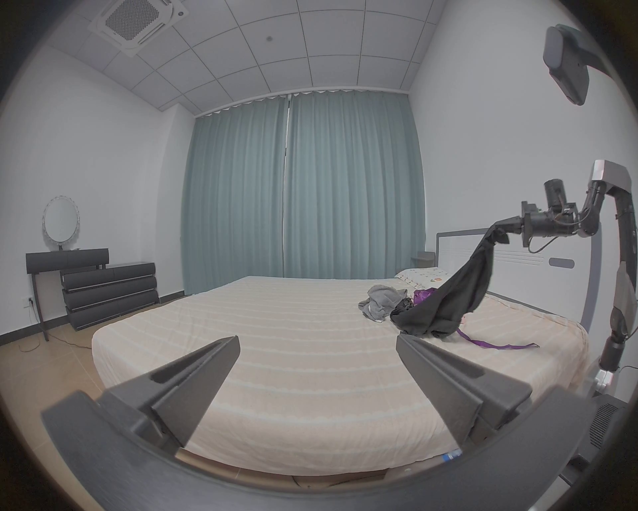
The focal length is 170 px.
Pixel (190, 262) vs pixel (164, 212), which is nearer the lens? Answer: pixel (164, 212)
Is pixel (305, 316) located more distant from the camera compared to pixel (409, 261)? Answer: no
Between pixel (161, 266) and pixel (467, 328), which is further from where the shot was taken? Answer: pixel (161, 266)
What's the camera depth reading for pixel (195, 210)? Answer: 6.8 feet
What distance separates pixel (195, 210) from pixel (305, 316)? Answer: 7.6 feet
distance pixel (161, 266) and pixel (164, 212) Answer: 2.4 feet
